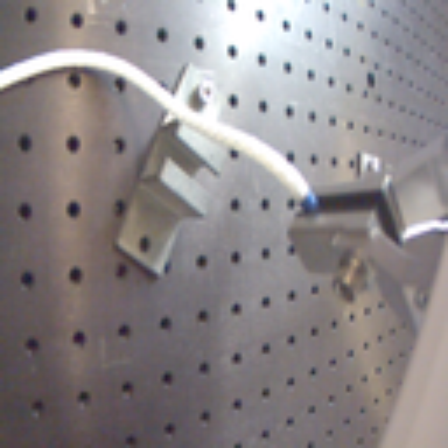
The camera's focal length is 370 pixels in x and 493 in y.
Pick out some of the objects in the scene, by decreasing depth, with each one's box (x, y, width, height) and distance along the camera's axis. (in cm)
- metal bracket: [357, 154, 28, 24], 30.3 cm
- metal bracket: [116, 66, 108, 210], 17.5 cm

